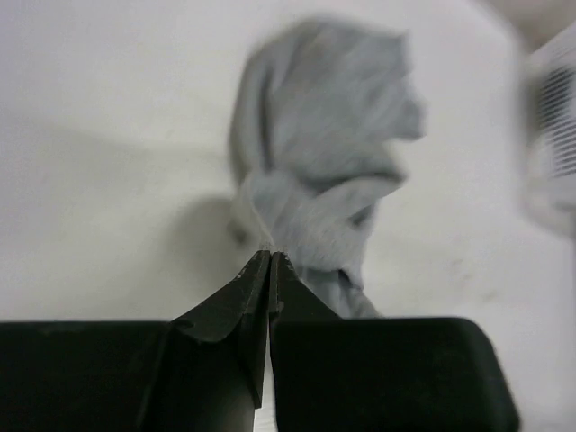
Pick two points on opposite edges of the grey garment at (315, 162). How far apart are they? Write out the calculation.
Real span ≈ 17.5 cm
Edge pixels: (231, 142), (401, 183)
Apparent span = √((401 - 231)² + (183 - 142)²) = 175 px
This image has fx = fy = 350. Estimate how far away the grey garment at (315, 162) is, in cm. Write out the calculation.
Distance = focal length × real span / apparent span = 350 × 17.5 / 175 = 35.0 cm
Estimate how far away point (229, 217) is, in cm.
29.9
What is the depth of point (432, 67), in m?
0.473
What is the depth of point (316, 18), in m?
0.374
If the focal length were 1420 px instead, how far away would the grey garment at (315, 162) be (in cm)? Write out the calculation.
Distance = focal length × real span / apparent span = 1420 × 17.5 / 175 = 142.0 cm
